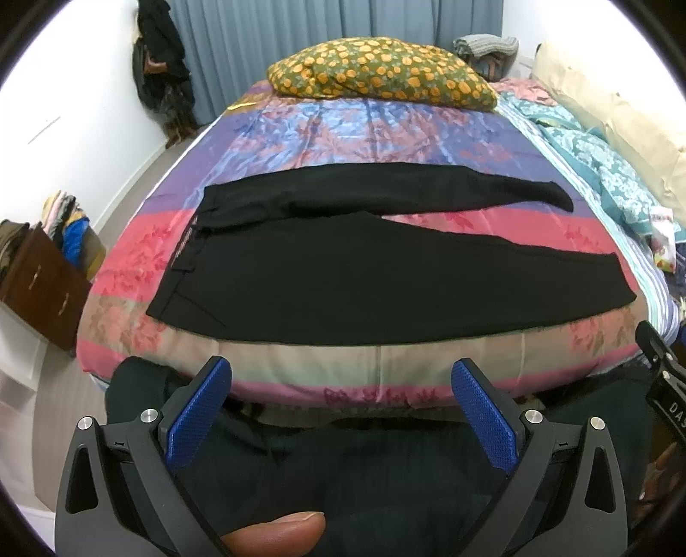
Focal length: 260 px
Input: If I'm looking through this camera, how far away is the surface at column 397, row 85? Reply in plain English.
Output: Looking through the camera, the surface at column 397, row 85 is about 799 mm away.
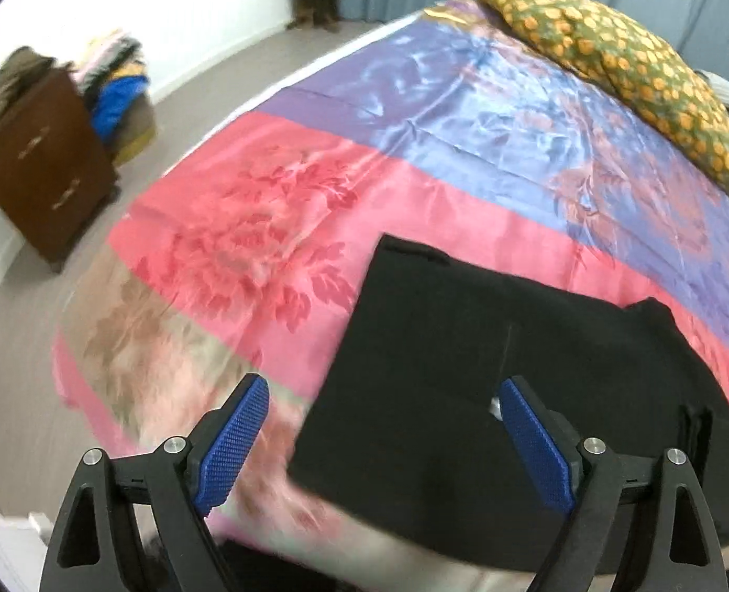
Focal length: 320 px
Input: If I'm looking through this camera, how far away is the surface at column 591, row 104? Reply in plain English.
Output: Looking through the camera, the surface at column 591, row 104 is about 482 mm away.
